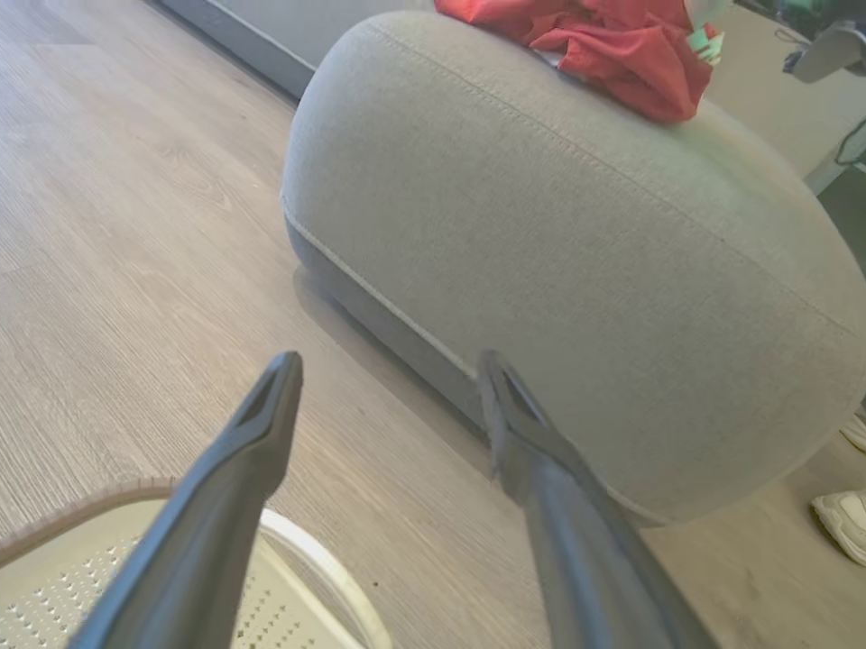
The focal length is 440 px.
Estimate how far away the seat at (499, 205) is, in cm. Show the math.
Physical size ≈ 54.3 cm
Edges: (307, 89), (846, 416)
Size in pixels = √((846 − 307)² + (416 − 89)²) = 630 px
Distance from the camera = focal length × physical size ÷ size in pixels = 440 × 54.3 ÷ 630 = 37.9 cm
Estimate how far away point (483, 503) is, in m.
0.486
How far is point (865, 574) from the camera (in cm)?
64.2
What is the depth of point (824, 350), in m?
0.296
